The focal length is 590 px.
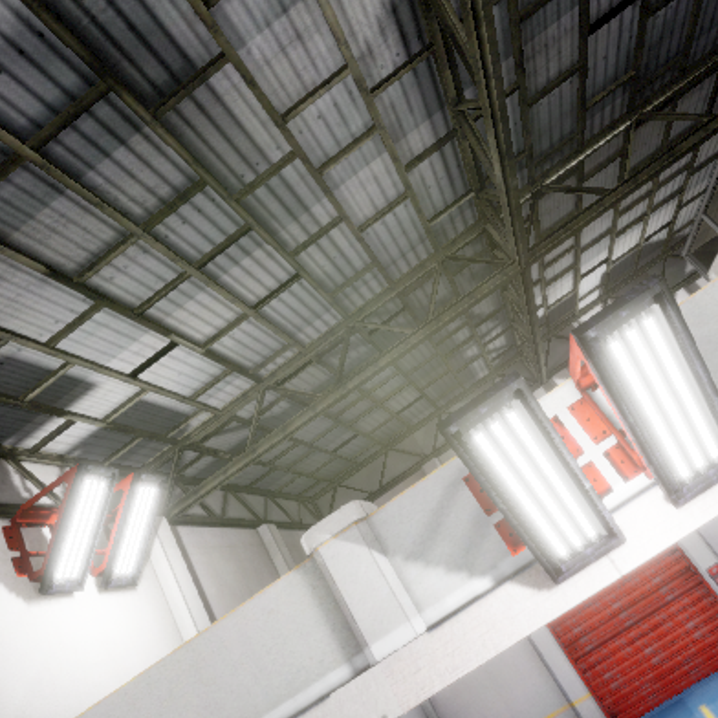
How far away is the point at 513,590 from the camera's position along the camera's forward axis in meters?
4.25

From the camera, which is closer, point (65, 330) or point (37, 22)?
point (37, 22)

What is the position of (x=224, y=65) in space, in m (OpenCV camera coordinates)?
(-1.19, -2.63, 5.48)

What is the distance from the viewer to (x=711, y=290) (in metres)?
4.44

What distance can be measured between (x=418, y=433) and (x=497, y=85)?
1230 centimetres

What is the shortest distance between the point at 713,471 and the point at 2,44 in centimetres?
599

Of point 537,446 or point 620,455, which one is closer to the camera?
point 537,446

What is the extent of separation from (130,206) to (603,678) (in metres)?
14.7

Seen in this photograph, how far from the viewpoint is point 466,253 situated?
10.6 metres

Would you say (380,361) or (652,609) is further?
(652,609)

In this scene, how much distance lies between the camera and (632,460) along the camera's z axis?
168 inches

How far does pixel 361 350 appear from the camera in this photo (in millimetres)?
11547

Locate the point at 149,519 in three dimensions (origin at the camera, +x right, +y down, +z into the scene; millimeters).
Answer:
(-3044, 2363, 8609)

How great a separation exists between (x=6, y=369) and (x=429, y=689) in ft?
19.8

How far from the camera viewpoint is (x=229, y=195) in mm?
6699

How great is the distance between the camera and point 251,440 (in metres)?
10.2

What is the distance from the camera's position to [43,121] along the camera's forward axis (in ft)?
17.0

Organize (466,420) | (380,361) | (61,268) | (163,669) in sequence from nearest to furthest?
(466,420) → (163,669) → (61,268) → (380,361)

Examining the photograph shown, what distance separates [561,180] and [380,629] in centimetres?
838

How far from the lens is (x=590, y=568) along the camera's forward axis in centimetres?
412

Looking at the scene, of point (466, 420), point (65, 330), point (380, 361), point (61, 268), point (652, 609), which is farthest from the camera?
point (652, 609)

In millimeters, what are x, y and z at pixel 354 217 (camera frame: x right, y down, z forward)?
(-39, -1936, 8201)

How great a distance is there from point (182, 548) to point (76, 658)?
332 centimetres
